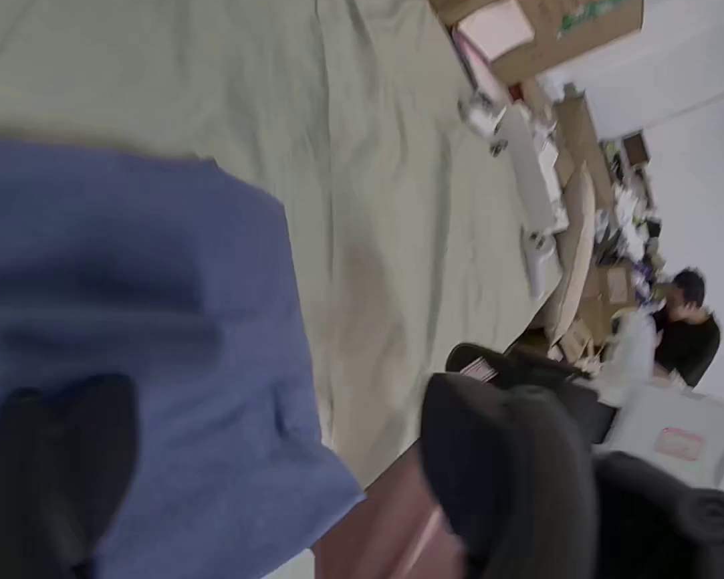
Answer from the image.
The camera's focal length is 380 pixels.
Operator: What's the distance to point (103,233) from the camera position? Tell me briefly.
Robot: Point (103,233) appears at a camera distance of 12.0 cm.
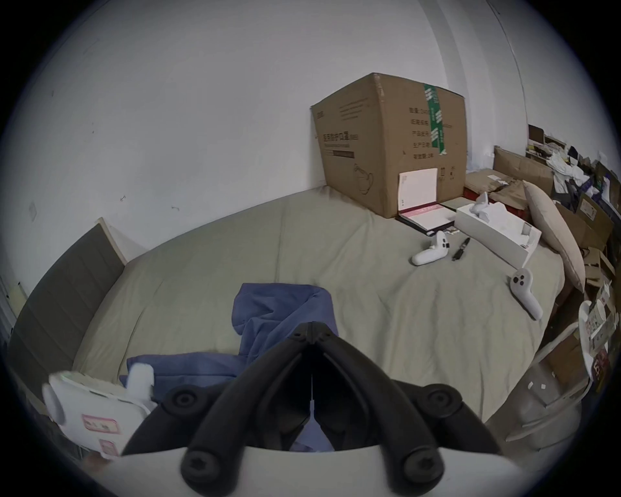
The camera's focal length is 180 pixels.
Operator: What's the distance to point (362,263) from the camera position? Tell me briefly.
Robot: Point (362,263) appears at a camera distance of 43.3 cm.
